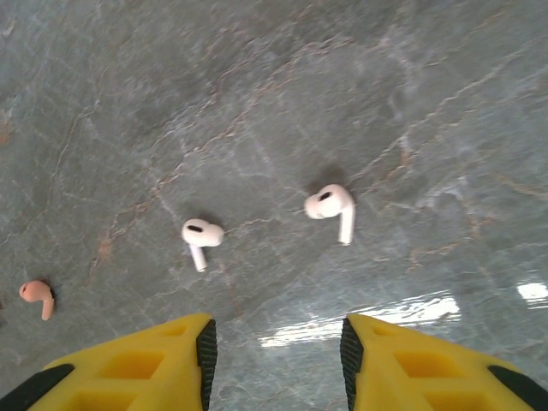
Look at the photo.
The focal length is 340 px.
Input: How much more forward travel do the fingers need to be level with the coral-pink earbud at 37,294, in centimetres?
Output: About 11.7 centimetres.
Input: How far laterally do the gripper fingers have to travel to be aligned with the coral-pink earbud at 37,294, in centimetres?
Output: 17.3 centimetres left.
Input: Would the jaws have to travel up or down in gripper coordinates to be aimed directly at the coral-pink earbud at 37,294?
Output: Down.
